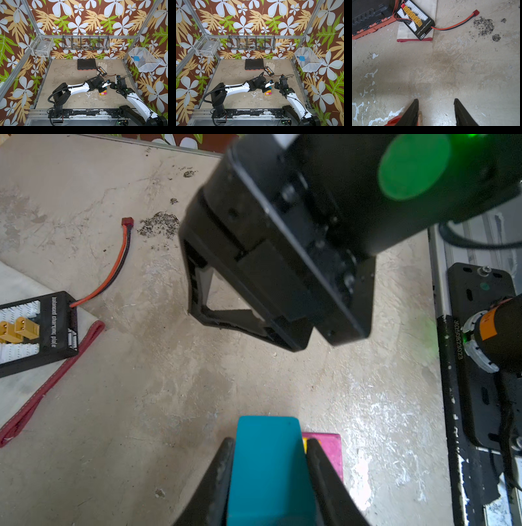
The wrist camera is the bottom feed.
Question: What distance separates the magenta block at (332, 445) from pixel (505, 486), in metres?
Answer: 0.189 meters

Question: how far away is the magenta block at (332, 445) from the camera in this shot
Answer in metres.
Answer: 0.139 meters

Question: Depth-wise, pixel (22, 253) or pixel (449, 450): which comes first?
Answer: Pixel (449, 450)

Question: Taking 0.04 meters as the threshold, is pixel (282, 474) beyond it from the camera?
Answer: Yes

Question: Estimate the camera's range to pixel (505, 486). Answer in metres.
Answer: 0.187 meters

